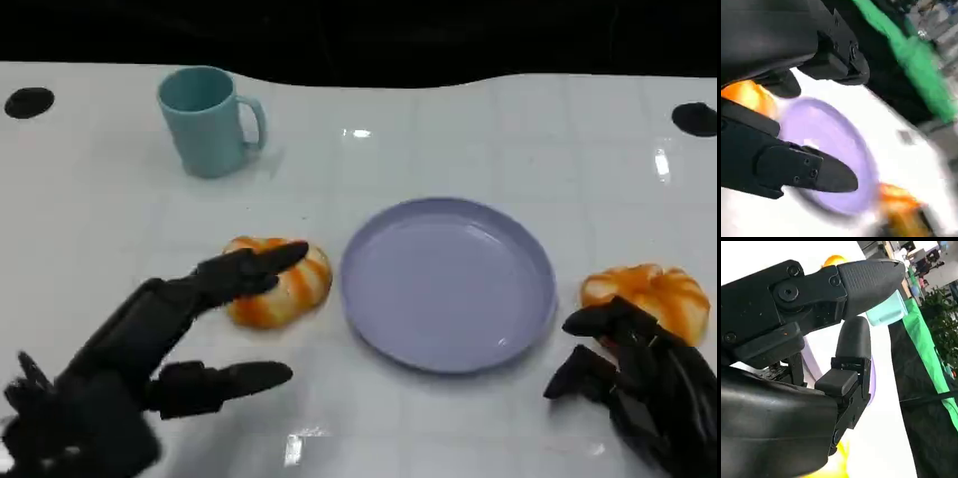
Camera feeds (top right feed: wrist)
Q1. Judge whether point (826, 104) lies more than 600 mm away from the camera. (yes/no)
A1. no

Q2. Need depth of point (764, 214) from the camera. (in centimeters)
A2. It's roughly 25.4 cm from the lens.

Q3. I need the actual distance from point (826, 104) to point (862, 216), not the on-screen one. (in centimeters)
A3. 19.2 cm or so.

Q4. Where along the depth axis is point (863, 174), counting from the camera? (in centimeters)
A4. 41.3 cm from the camera.

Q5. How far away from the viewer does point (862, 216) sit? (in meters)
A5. Roughly 0.376 m.

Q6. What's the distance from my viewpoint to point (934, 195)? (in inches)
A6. About 25.5 in from the camera.

